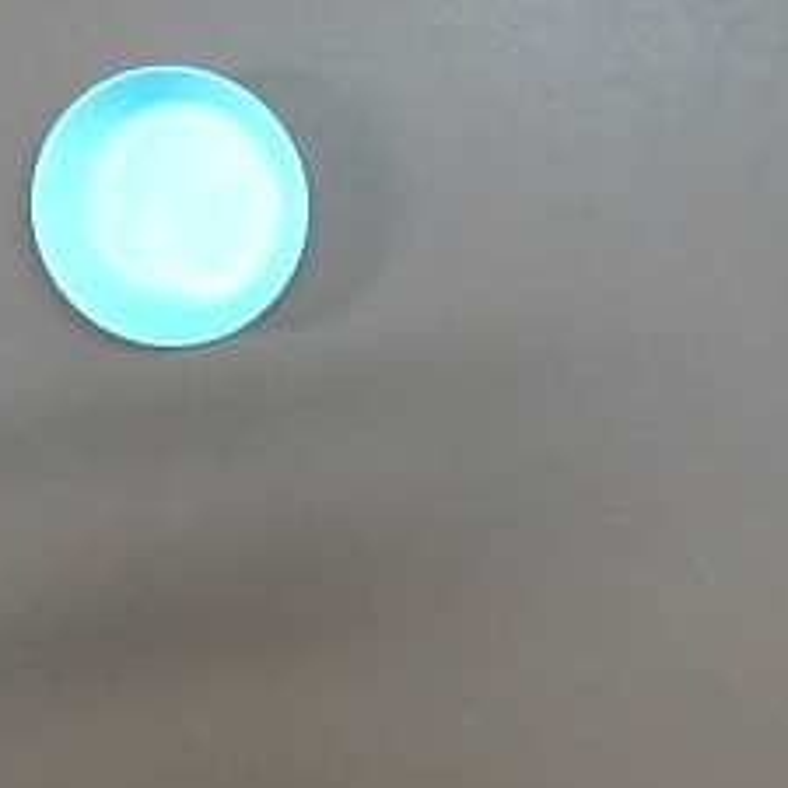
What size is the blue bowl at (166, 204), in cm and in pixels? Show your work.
Real span ≈ 12.1 cm
Edges: (169, 68), (169, 348)
Span in pixels = 348 − 68 = 280 px
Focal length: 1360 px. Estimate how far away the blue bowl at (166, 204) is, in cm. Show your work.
Distance = focal length × real span / span in pixels = 1360 × 12.1 / 280 = 58.8 cm
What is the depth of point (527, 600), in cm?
63.7
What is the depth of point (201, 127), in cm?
59.6
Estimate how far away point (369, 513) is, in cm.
63.4
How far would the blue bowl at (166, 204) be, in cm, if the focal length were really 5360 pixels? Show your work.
Distance = focal length × real span / span in pixels = 5360 × 12.1 / 280 = 231.6 cm
